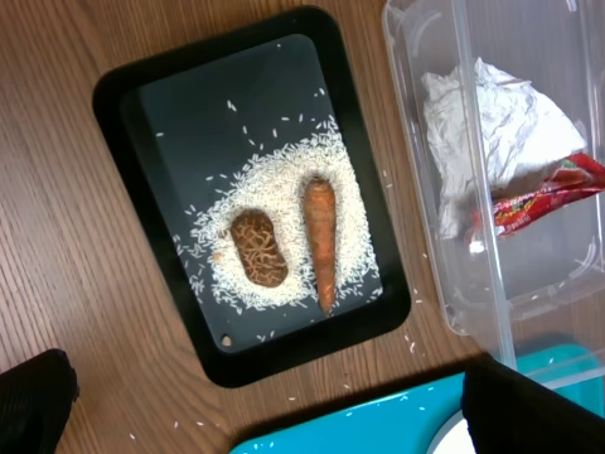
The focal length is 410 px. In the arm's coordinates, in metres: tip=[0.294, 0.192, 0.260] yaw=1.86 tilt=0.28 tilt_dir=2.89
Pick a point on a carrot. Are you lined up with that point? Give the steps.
Carrot: pixel (320, 196)
Spot straight below the gripper: (223, 202)
Gap right in the image ≈ 0.078 m
Gap up in the image ≈ 0.008 m
Image right, in the arm's axes = (cos(yaw), sin(yaw)) = (cos(1.86), sin(1.86)) = (-0.285, 0.958)
Image up, in the arm's axes = (-sin(yaw), cos(yaw)) = (-0.958, -0.285)
Move = gap right * image right + gap up * image up = 0.078 * (-0.285, 0.958) + 0.008 * (-0.958, -0.285) = (-0.030, 0.072) m
Target = tip + move = (0.294, 0.192) + (-0.030, 0.072) = (0.264, 0.264) m
Length of the move = sqrt((-0.030)^2 + 0.072^2) = 0.078 m
Lined up (within 0.02 m)? 0.078 >= 0.02, so no
